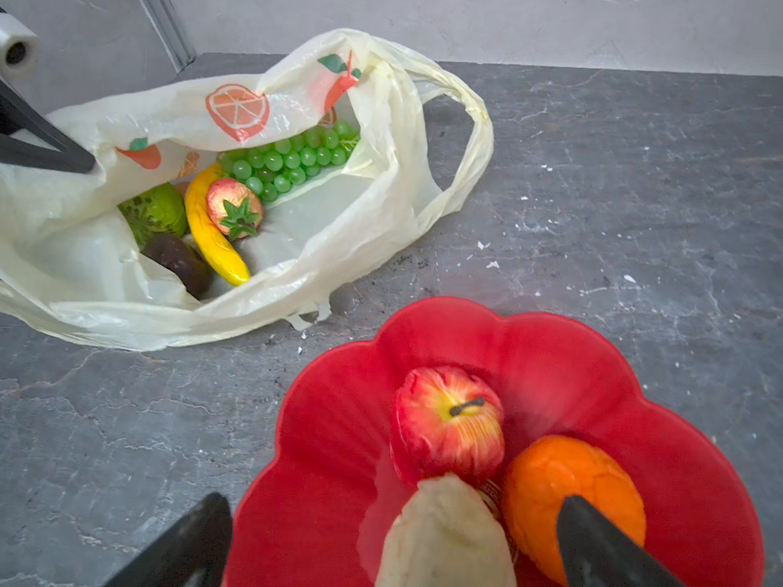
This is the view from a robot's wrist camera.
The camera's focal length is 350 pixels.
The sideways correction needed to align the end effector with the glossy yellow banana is 17.2 cm left.
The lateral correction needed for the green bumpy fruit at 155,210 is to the left.
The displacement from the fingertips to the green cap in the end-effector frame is 14.7 cm left, 0.7 cm up and 28.6 cm forward.
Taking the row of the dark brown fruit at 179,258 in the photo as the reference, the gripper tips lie below it.
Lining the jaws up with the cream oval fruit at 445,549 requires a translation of 2.3 cm right and 7.0 cm down.
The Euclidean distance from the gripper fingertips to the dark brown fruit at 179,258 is 30.0 cm.
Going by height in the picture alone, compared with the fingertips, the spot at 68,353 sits higher.
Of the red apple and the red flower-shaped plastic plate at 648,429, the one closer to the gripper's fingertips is the red apple.
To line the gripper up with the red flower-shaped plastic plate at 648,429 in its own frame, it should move 14.3 cm right and 5.7 cm down.
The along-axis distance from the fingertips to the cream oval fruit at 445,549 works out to 3.1 cm.
